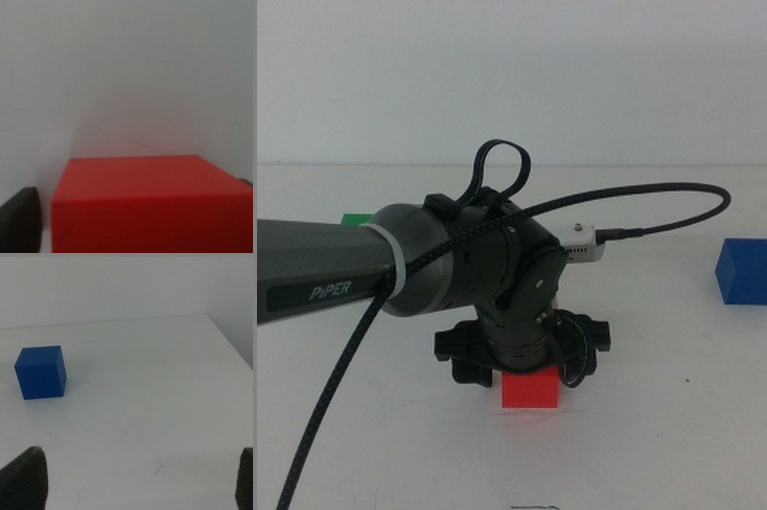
The image puts the red cube seen at <155, 203> at a depth of 8 centimetres.
The distance between the lens and pixel <132, 219> is 8 centimetres.
The distance from pixel <196, 12> to the red cube seen at <155, 203> is 8 centimetres.
Between pixel <75, 221> and pixel <82, 119>, the one more in the foreground is pixel <75, 221>.
The nearer to the camera, of pixel <12, 23> and pixel <76, 215>, is pixel <76, 215>.
Pixel <196, 12> is at a depth of 12 centimetres.
The image puts pixel <47, 134> at a depth of 12 centimetres.
